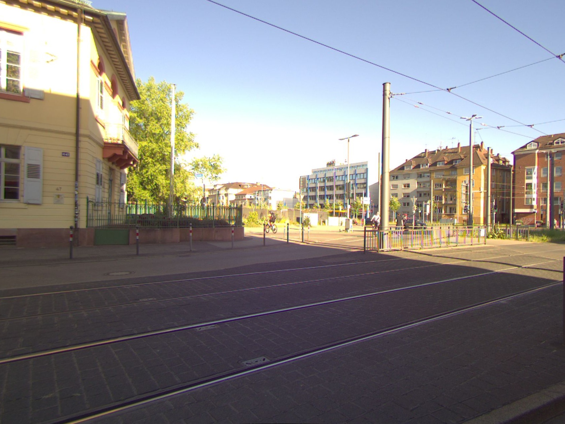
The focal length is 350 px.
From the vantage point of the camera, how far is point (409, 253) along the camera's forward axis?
485 inches

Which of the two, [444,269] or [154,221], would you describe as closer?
[444,269]

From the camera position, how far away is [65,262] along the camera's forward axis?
9939 millimetres

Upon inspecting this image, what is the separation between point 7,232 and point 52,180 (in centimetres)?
233

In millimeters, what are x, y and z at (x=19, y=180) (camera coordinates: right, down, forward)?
(-9680, -1116, 12855)

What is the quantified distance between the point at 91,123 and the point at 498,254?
55.0 feet

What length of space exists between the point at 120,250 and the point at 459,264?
10899mm

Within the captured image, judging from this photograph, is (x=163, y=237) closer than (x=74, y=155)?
No

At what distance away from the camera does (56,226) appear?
1349 centimetres

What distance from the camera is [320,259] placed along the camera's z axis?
1033cm

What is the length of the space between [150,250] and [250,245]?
14.2 feet

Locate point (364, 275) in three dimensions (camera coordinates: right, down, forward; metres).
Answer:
(1.84, 1.35, 7.74)

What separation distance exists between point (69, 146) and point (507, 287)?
15029 mm

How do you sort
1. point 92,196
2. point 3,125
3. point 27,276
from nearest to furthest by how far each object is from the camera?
point 27,276 → point 3,125 → point 92,196

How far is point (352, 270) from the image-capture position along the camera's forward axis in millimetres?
8627

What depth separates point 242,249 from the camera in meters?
13.9

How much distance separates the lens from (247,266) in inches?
349

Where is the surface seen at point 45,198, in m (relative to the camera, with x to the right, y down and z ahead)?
(-9.04, -0.49, 13.30)

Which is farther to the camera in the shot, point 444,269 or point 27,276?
point 444,269

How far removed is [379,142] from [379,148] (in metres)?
0.21

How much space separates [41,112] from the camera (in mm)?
13151

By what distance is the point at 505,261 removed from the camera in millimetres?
10411

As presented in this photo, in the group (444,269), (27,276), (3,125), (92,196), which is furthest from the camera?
(92,196)
